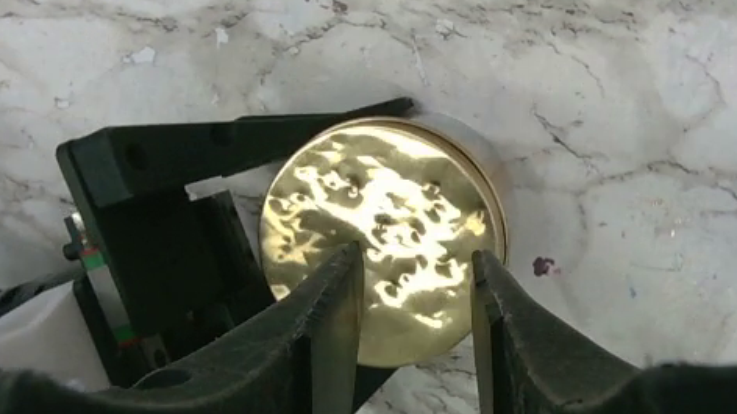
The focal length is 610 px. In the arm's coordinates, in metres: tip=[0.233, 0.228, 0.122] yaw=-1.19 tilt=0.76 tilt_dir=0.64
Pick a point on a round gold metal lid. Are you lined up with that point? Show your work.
Round gold metal lid: pixel (380, 183)
Spot straight below the gripper: (455, 224)
Offset right in the image: about -0.023 m
Offset up in the image: about 0.013 m
Image right, in the arm's axes = (cos(yaw), sin(yaw)) = (cos(-1.19), sin(-1.19)) = (0.372, -0.928)
Image up, in the arm's axes = (-sin(yaw), cos(yaw)) = (0.928, 0.372)
Move = offset right * image right + offset up * image up = -0.023 * (0.372, -0.928) + 0.013 * (0.928, 0.372) = (0.004, 0.026) m
New position = tip + move = (0.233, 0.228) + (0.004, 0.026) = (0.237, 0.254) m
Distance to move = sqrt(0.004^2 + 0.026^2) = 0.026 m
Lined up (within 0.02 m)? 0.026 >= 0.02, so no
